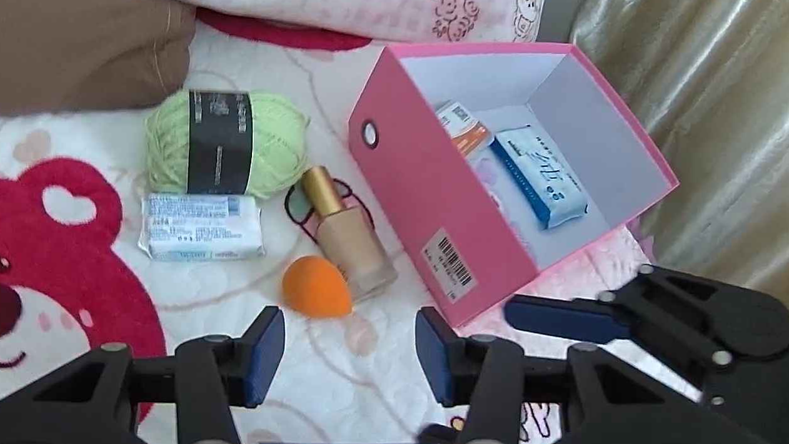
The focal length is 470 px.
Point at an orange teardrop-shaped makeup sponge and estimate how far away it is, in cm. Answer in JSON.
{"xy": [315, 289], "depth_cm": 30.7}
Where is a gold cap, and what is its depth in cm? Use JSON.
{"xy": [318, 185], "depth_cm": 36.7}
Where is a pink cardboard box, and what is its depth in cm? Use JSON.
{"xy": [464, 221], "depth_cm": 31.1}
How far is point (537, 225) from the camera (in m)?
0.447
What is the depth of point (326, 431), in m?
0.279
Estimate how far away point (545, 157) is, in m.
0.481
